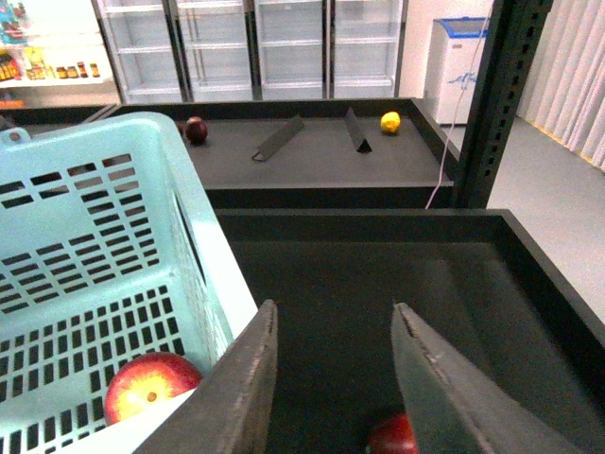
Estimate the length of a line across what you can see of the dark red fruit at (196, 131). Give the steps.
True size ≈ 9.5 cm
Endpoints: (196, 116), (196, 145)
Size in pixels = 145 - 116 = 29 px
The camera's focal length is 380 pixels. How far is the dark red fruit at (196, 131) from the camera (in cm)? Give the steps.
Distance from the camera = focal length × true size / size in pixels = 380 × 9.5 / 29 = 124.5 cm
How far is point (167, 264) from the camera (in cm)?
43.2
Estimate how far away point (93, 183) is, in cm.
35.9
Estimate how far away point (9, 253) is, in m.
0.351
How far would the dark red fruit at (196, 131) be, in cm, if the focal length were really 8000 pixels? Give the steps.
Distance from the camera = focal length × true size / size in pixels = 8000 × 9.5 / 29 = 2620.7 cm
